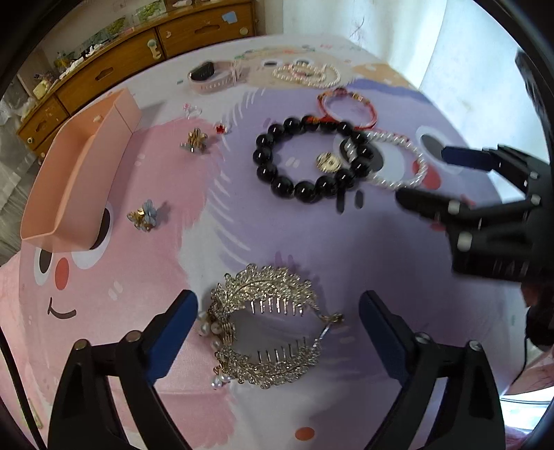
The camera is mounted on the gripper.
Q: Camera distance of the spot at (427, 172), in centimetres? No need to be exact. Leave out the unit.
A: 15
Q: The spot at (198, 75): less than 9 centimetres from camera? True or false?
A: False.
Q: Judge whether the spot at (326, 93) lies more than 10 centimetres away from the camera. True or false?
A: True.
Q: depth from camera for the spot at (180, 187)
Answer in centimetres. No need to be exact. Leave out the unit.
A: 15
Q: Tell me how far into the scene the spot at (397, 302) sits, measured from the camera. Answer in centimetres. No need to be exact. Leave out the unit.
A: 12
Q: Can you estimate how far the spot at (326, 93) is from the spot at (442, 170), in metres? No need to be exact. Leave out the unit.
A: 0.14
